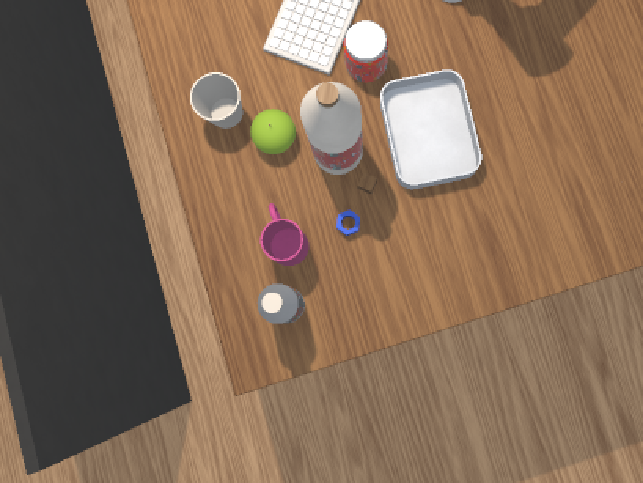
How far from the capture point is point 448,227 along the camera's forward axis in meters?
1.18

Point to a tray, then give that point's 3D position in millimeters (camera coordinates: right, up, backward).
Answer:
[429,129], at (194, 199, -1195)

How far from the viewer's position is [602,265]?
115.0cm

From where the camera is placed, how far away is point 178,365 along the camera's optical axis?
6.147 ft

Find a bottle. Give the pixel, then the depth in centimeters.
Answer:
(334, 126), 94.7 centimeters

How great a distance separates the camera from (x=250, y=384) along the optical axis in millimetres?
1171

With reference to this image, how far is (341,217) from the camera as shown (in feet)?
3.84

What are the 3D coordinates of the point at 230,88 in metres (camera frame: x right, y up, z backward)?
(-0.158, 0.266, -1.183)

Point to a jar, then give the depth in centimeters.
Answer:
(365, 51), 111.3 centimeters

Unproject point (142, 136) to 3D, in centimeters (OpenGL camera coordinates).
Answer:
(-51.8, 30.7, -199.4)

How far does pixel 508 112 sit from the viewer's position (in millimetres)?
1192

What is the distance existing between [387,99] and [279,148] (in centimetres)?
21.8

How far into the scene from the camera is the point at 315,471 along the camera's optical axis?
1.85 metres

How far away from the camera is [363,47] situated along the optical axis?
3.653 ft

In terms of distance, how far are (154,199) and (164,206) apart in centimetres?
3.6
